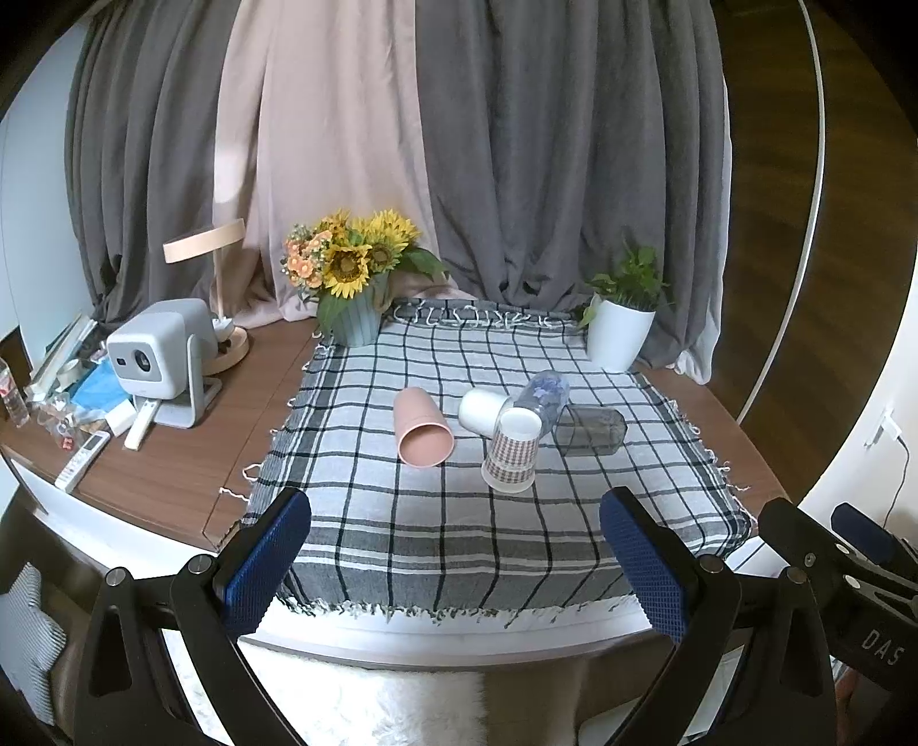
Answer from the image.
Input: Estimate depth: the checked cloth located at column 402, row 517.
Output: Maybe 0.391 metres.
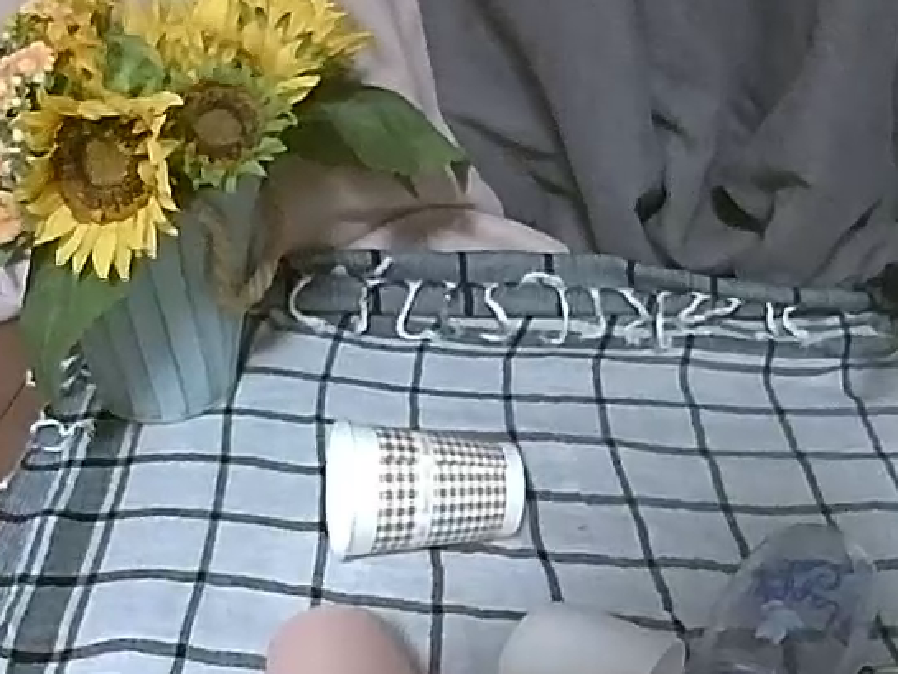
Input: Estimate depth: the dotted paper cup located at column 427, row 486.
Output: Maybe 0.495 metres.
